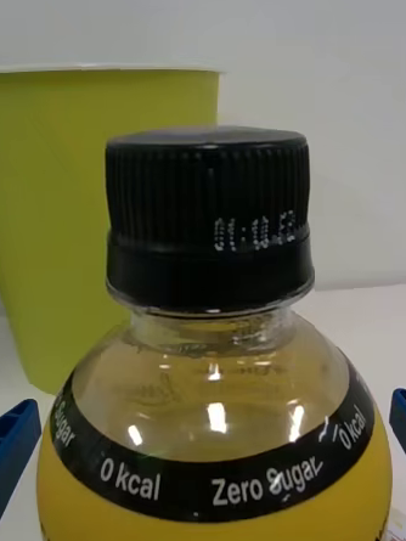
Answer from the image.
Please tell me the depth of the surface at 383,268 as seen from the camera. (Unit: cm) Round it. Return JSON.
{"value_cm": 54}
The surface at 379,6 farther than the surface at 29,282 by? (Unit: cm) Round it. Return JSON.
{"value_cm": 10}
What's the length of the vector from the surface at 86,272 to the surface at 313,75? (Unit: cm) Round it. Return JSON.
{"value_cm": 29}
